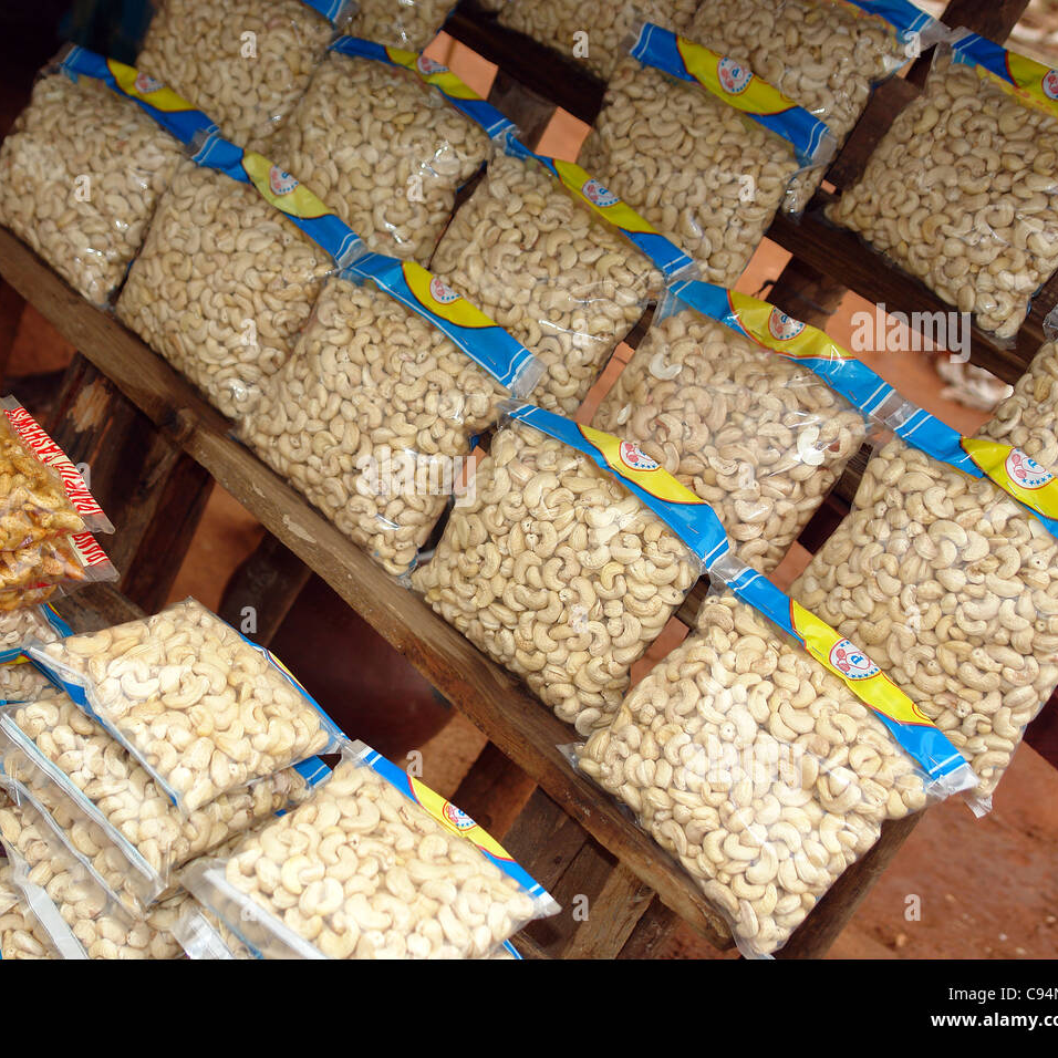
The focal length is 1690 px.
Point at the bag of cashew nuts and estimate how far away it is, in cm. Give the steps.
Location: (755, 770)
Endpoints: (668, 655), (835, 880)
Size in pixels = sqrt((835 - 668)**2 + (880 - 655)**2) = 280 px
Real size ~ 16.1 cm
Depth = focal length * real size / size in pixels = 1690 * 16.1 / 280 = 97.2 cm
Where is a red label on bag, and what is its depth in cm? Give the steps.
Location: (55, 460)
Endpoints: (11, 407), (104, 556)
Size in pixels = sqrt((104 - 11)**2 + (556 - 407)**2) = 176 px
Real size ~ 11.4 cm
Depth = focal length * real size / size in pixels = 1690 * 11.4 / 176 = 109.5 cm
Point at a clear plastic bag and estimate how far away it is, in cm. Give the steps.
Location: (369, 874)
Endpoints: (185, 871), (553, 900)
Size in pixels = sqrt((553 - 185)**2 + (900 - 871)**2) = 369 px
Real size ~ 19.6 cm
Depth = focal length * real size / size in pixels = 1690 * 19.6 / 369 = 89.8 cm
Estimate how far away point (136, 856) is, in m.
0.93
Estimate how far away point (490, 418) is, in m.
1.10
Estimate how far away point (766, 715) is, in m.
0.97
